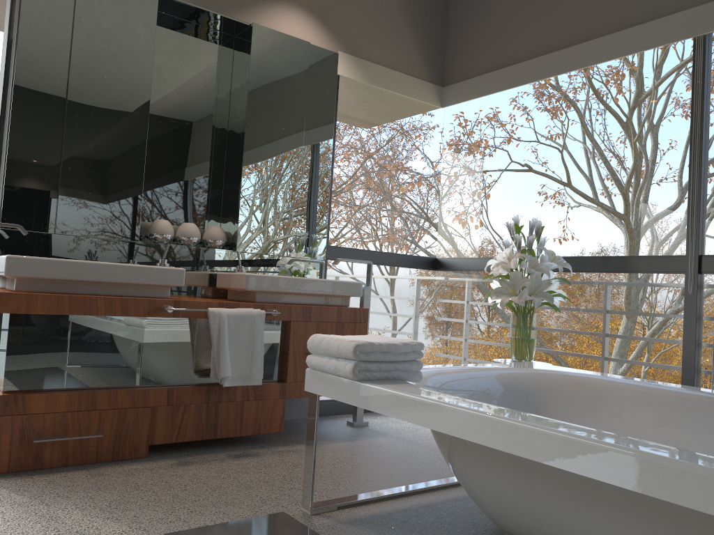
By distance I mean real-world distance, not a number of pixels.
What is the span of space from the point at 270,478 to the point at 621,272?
7.00 ft

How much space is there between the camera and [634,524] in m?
1.51

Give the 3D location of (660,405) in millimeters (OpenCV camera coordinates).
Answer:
(1155, 547, 2351)

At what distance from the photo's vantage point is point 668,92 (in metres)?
15.1

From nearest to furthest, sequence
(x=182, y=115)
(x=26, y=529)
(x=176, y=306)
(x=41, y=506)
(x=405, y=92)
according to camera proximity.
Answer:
(x=26, y=529) < (x=41, y=506) < (x=176, y=306) < (x=182, y=115) < (x=405, y=92)

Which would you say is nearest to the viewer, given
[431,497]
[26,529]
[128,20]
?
[26,529]

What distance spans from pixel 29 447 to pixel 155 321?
702 millimetres

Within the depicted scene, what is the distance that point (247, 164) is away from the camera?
3543mm

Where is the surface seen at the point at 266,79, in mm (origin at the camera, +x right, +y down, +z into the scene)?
(-529, -1064, 3621)

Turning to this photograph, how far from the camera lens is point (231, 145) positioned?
3.67 meters

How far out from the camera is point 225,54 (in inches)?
146

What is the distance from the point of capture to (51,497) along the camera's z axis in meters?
2.19

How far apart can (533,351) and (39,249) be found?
2.50 m

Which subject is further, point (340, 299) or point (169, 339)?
point (340, 299)

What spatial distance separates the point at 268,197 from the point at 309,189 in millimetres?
306

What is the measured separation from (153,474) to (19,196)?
4.64 ft

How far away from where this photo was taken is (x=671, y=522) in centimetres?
143

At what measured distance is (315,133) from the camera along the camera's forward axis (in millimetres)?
3848

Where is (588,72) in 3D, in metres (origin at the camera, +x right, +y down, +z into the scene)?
(4.70, -3.84, 12.57)

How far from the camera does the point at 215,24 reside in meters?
3.60

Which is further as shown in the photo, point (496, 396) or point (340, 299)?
point (340, 299)

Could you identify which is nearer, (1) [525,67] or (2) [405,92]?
(1) [525,67]

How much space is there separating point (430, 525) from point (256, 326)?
126 centimetres
